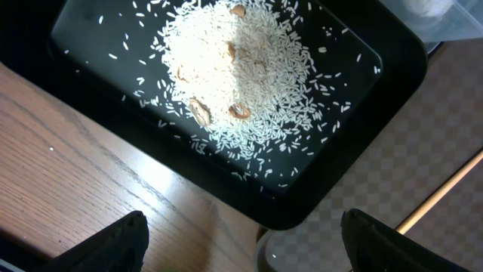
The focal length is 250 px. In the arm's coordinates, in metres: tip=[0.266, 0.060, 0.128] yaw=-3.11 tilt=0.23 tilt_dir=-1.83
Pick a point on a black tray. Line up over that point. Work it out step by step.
Black tray: pixel (378, 38)
Spot straight below the gripper: (233, 138)
Error right in the picture ≈ 0.118 m
Error up in the picture ≈ 0.087 m
Picture right, in the arm's axes = (cos(yaw), sin(yaw)) = (cos(-3.11), sin(-3.11)) = (-1.000, -0.032)
Picture up, in the arm's axes = (-sin(yaw), cos(yaw)) = (0.032, -1.000)
Move = error right × picture right + error up × picture up = 0.118 × (-1.000, -0.032) + 0.087 × (0.032, -1.000) = (-0.115, -0.091) m
Target = tip + move = (0.266, 0.060) + (-0.115, -0.091) = (0.151, -0.031) m
Length of the move = √((-0.115)² + (-0.091)²) = 0.147 m
Lined up already (within 0.02 m)? 0.147 ≥ 0.02, so no
